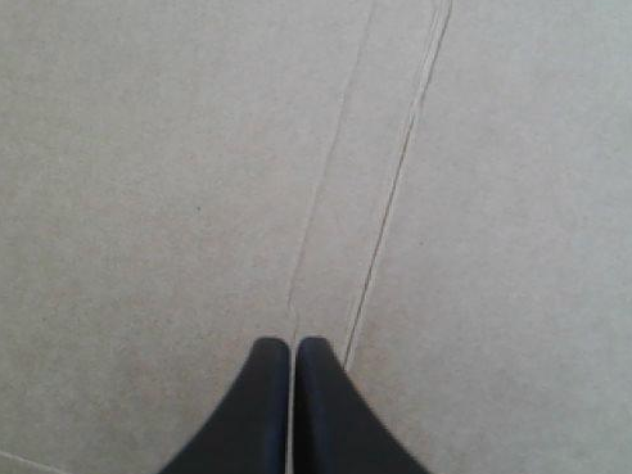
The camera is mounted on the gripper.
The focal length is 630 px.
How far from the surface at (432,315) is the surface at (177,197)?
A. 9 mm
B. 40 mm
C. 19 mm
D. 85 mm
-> D.
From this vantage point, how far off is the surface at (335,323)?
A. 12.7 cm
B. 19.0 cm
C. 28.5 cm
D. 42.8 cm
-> B.
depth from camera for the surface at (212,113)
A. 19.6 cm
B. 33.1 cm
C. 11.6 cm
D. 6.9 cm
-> A.
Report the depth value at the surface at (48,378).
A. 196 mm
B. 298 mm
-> A.
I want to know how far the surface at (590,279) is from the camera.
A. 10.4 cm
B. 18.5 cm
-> B.
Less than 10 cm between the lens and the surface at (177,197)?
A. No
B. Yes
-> A.
